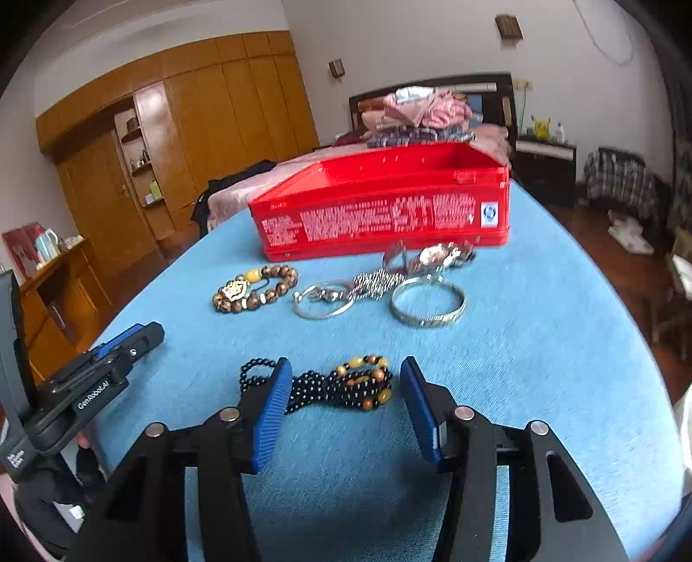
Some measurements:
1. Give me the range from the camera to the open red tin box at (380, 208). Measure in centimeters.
21.1 cm
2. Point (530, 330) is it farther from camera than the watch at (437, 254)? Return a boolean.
False
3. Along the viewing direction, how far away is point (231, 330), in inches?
7.6 in
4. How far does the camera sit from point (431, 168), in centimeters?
37.2 cm
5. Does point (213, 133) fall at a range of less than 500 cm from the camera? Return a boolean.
True
